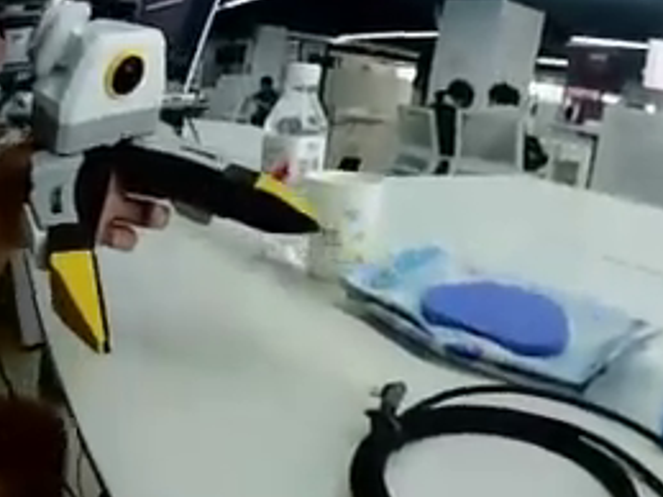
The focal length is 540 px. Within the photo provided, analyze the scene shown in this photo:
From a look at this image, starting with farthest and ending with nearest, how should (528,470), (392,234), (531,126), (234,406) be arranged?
(531,126), (392,234), (234,406), (528,470)

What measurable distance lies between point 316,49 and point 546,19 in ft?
7.69

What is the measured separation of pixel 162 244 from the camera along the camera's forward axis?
56.2 centimetres

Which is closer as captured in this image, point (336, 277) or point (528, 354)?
point (528, 354)

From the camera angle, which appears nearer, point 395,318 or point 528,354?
point 528,354

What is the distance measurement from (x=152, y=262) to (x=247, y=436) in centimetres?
29.4

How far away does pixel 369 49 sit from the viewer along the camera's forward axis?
5350 mm

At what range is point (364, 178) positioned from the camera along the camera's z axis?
0.49 m

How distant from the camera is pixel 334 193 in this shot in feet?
1.43

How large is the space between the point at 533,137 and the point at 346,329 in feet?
9.69

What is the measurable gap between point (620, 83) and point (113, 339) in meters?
3.86

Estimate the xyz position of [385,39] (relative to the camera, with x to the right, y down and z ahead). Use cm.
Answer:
(41.4, -213.3, 533.4)

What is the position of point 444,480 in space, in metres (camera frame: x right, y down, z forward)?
(0.044, 0.099, 0.215)

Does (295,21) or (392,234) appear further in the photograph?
(295,21)

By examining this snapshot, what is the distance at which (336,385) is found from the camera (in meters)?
0.30

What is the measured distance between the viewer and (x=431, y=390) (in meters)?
0.29

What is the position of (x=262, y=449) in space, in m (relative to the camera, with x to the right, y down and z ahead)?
(-0.037, 0.089, 0.240)

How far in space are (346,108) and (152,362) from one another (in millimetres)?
5220

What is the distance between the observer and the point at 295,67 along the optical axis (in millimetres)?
487

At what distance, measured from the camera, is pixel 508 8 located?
15.950 feet

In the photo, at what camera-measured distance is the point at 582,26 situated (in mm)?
4635

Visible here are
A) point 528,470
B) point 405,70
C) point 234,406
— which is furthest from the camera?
point 405,70

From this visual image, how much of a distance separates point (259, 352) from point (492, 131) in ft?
9.75
